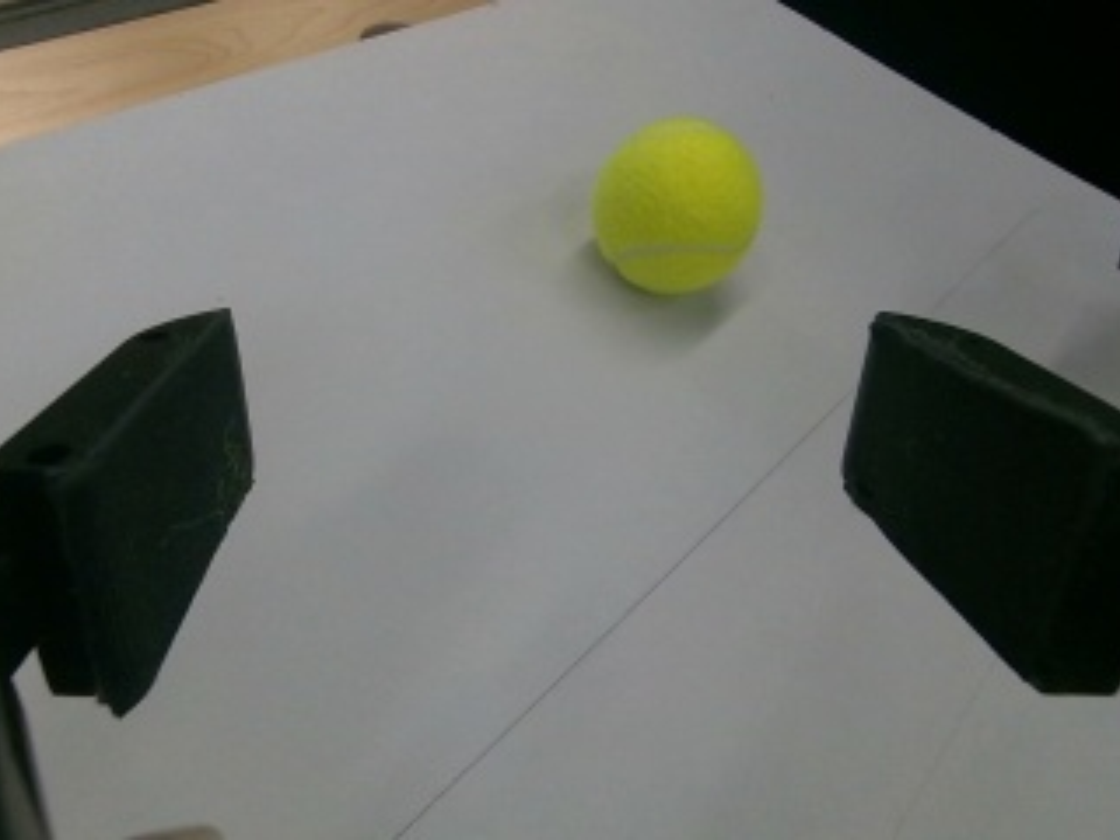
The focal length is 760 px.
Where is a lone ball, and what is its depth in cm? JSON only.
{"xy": [677, 201], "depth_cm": 27.6}
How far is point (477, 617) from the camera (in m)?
0.222
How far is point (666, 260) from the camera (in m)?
0.287
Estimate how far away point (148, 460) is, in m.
0.077
